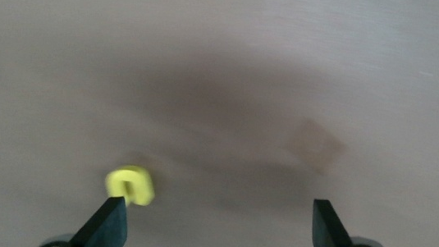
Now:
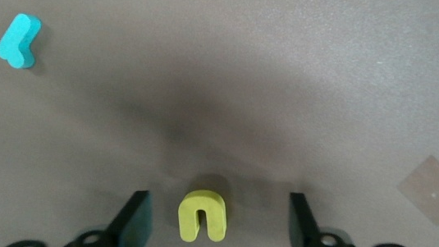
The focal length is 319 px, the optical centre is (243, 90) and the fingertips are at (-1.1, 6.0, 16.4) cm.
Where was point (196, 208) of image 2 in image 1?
[122, 179]
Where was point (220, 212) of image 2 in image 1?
[141, 181]
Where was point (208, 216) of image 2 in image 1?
[132, 185]
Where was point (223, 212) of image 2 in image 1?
[147, 181]
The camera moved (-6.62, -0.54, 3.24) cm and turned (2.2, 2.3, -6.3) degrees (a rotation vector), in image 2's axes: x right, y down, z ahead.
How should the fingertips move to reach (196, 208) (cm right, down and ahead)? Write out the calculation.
Same point in image 1: (122, 179)
Lens distortion: small
Without the rotation = (122, 179) rotated by (-2.2, -2.3, 6.3) degrees = (96, 179)
Shift in x = 96 - 196 = -100 px
Pixels from centre = 96 - 243 = -147 px
Depth = (focal length * move right - pixels from centre * move ahead) / shift = (319 * (-6.62) - (-147) * 3.24) / (-100) = (-2111.78 - (-476.28)) / (-100) = -1635.5 / (-100) = 16.4 cm
Right of the camera = (x - centre x) * depth / focal length = (196 - 243) * 16.4 / 319 = -2.4 cm
Down from the camera = (y - centre y) * depth / focal length = (208 - 90) * 16.4 / 319 = 6.1 cm
From the fingertips = (right, down, depth) - fingertips = (-2.4, 6.1, 16.4) - (-1.1, 6.0, 16.4) = (-1.3, 0.1, 0.0) cm
Between the fingers? yes
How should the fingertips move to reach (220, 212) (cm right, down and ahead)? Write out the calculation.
Same point in image 1: (141, 181)
Lens distortion: small
Without the rotation = (141, 181) rotated by (-2.2, -2.3, 6.3) degrees = (115, 183)
Shift in x = 115 - 220 = -105 px
Pixels from centre = 115 - 243 = -128 px
Depth = (focal length * move right - pixels from centre * move ahead) / shift = (319 * (-6.62) - (-128) * 3.24) / (-105) = (-2111.78 - (-414.72)) / (-105) = -1697.06 / (-105) = 16.2 cm
Right of the camera = (x - centre x) * depth / focal length = (220 - 243) * 16.2 / 319 = -1.2 cm
Down from the camera = (y - centre y) * depth / focal length = (212 - 90) * 16.2 / 319 = 6.2 cm
From the fingertips = (right, down, depth) - fingertips = (-1.2, 6.2, 16.2) - (-1.1, 6.0, 16.4) = (-0.1, 0.2, -0.2) cm
Between the fingers? yes
